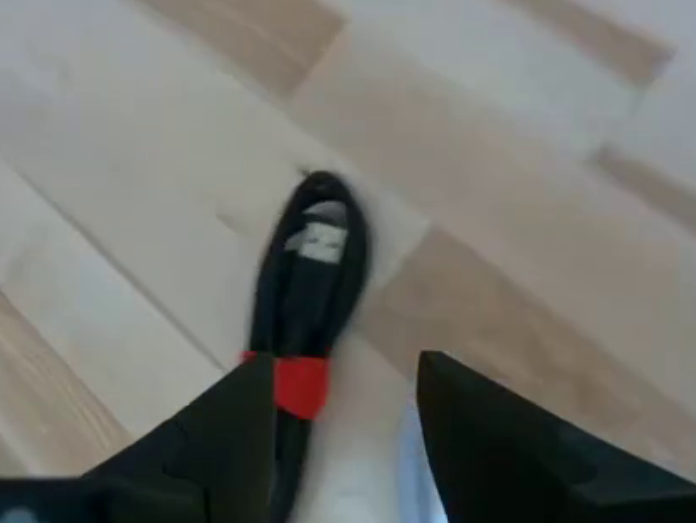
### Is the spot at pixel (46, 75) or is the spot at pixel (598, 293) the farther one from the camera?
spot at pixel (46, 75)

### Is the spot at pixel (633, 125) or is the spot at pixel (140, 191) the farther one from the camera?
spot at pixel (140, 191)

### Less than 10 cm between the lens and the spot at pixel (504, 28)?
No.

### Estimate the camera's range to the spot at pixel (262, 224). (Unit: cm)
20.6

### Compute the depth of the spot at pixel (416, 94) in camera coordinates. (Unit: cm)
20.1

